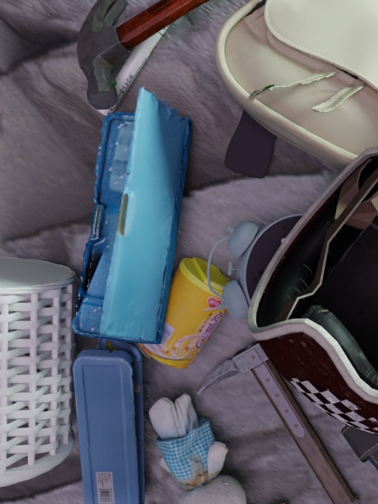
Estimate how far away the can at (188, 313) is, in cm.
72.0
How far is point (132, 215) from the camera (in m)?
0.608
